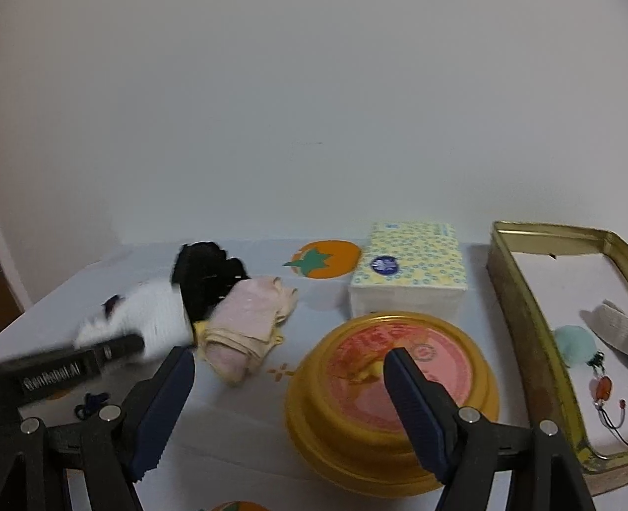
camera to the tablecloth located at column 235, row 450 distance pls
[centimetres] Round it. It's about 16cm away.
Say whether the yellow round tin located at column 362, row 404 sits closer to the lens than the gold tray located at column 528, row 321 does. yes
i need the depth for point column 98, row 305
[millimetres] The depth is 336mm.
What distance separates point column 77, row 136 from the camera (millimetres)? About 459mm from the camera.
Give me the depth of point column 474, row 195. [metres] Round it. It's roughly 0.34m from the lens.
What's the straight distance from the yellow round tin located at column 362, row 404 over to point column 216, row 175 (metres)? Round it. 0.40m
